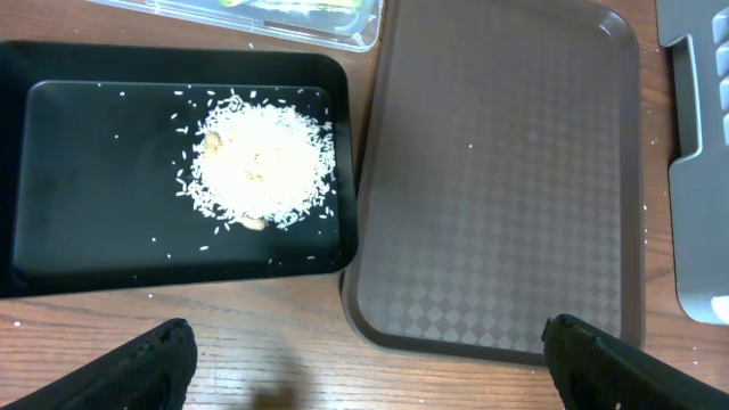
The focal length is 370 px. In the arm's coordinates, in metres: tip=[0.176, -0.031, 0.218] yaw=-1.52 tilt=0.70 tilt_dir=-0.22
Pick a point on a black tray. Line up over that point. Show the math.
Black tray: pixel (92, 203)
Going straight down, the gripper lands at: (306, 300)
Offset right in the image ≈ -0.173 m
Offset up in the image ≈ 0.075 m
Image right, in the arm's axes = (cos(yaw), sin(yaw)) = (cos(-1.52), sin(-1.52)) = (0.051, -0.999)
Image up, in the arm's axes = (-sin(yaw), cos(yaw)) = (0.999, 0.051)
Move = offset right × image right + offset up × image up = -0.173 × (0.051, -0.999) + 0.075 × (0.999, 0.051) = (0.066, 0.177) m
Goal = tip + move = (0.176, -0.031) + (0.066, 0.177) = (0.242, 0.146) m
Distance to move = √(0.066² + 0.177²) = 0.189 m
Lined up before moving (within 0.02 m)? 0.189 ≥ 0.02, so no
